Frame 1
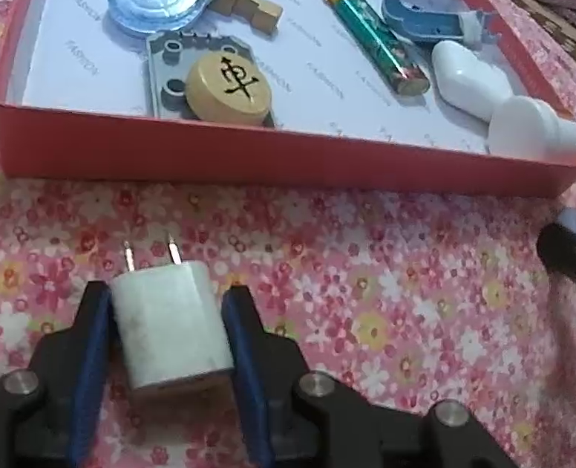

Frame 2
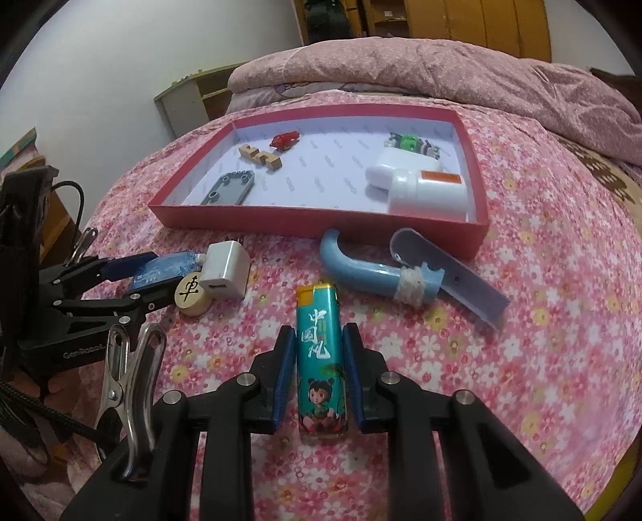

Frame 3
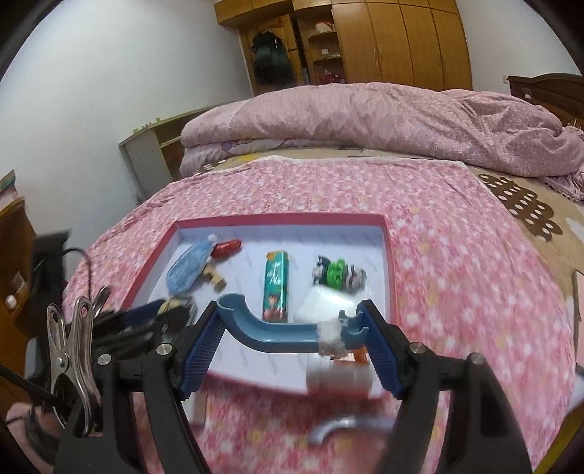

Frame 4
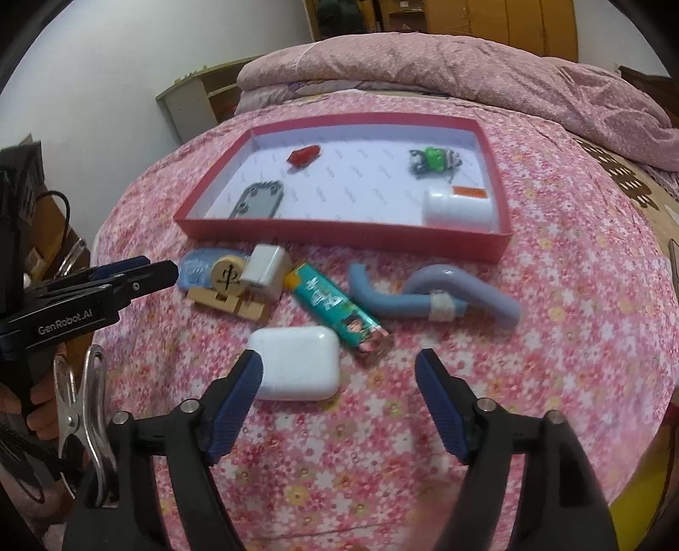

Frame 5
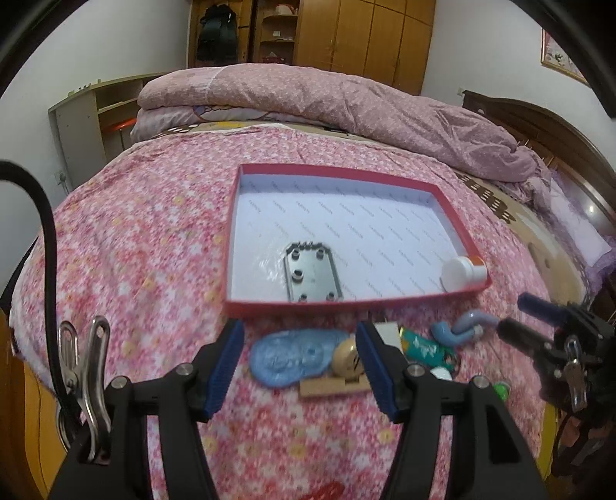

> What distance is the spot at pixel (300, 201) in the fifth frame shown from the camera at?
271 millimeters.
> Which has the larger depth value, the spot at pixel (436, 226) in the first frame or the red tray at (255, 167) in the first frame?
The spot at pixel (436, 226) in the first frame.
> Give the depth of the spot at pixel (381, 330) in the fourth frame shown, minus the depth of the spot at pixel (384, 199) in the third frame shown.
-160 millimeters.
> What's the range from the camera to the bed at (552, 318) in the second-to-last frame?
129 millimeters.
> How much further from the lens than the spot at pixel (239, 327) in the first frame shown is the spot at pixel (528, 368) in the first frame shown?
65 millimeters.
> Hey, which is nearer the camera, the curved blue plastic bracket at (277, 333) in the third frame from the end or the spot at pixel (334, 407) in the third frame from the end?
The curved blue plastic bracket at (277, 333) in the third frame from the end.
